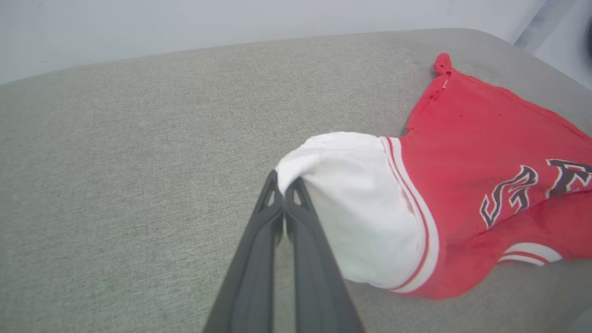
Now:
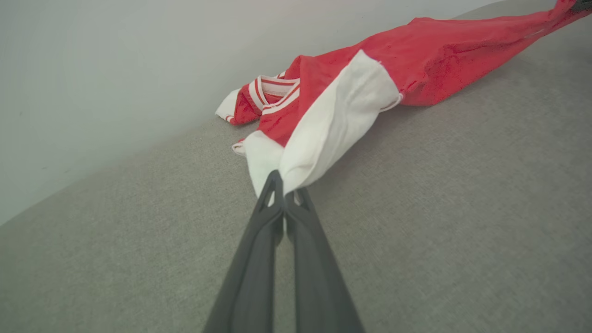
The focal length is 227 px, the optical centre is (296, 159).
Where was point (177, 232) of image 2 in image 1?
[148, 97]
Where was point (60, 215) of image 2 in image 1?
[57, 79]
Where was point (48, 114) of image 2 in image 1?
[59, 12]
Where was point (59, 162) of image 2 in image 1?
[56, 59]
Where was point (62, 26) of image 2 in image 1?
out of view
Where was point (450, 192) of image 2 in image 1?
[342, 109]
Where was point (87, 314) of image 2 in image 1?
[69, 128]
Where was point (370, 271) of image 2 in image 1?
[270, 134]
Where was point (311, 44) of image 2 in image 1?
[300, 17]
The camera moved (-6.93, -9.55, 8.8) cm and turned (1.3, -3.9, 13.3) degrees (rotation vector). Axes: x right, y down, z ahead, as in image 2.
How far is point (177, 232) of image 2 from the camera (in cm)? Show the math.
In image 1: (148, 97)
Lens distortion: small
Corrected for the turn = (148, 97) rotated by (-1.3, 3.9, -13.3) degrees = (160, 137)
Parallax in y = 137 - 232 = -95 px
Pixels from centre = 137 - 159 = -22 px
Depth = (focal length * move down - pixels from centre * move ahead) / parallax = (227 * (-9.55) - (-22) * 8.8) / (-95) = (-2167.85 - (-193.6)) / (-95) = -1974.25 / (-95) = 20.8 cm
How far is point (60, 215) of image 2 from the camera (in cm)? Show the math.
In image 1: (57, 79)
Lens distortion: too large to triangulate
Depth by eye: about 25.1 cm
